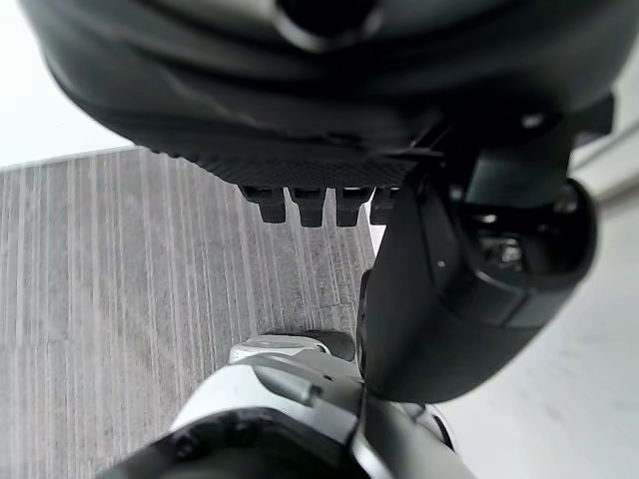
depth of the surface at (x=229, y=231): 625 mm
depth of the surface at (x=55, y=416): 549 mm
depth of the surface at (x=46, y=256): 608 mm
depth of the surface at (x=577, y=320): 171 mm
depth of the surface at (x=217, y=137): 57 mm
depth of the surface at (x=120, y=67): 44 mm
